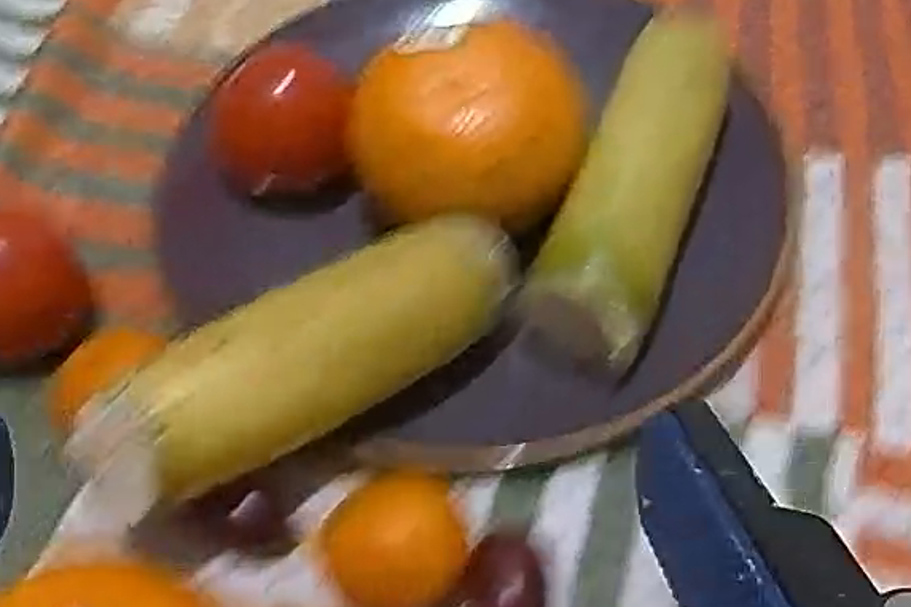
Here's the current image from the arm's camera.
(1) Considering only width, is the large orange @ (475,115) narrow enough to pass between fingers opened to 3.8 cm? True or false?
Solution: False.
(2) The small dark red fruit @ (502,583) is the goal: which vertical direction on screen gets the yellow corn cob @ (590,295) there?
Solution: Down.
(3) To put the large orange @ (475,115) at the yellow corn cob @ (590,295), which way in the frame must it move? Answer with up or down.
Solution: Down.
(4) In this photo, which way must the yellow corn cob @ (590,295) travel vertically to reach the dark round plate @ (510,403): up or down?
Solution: Down.
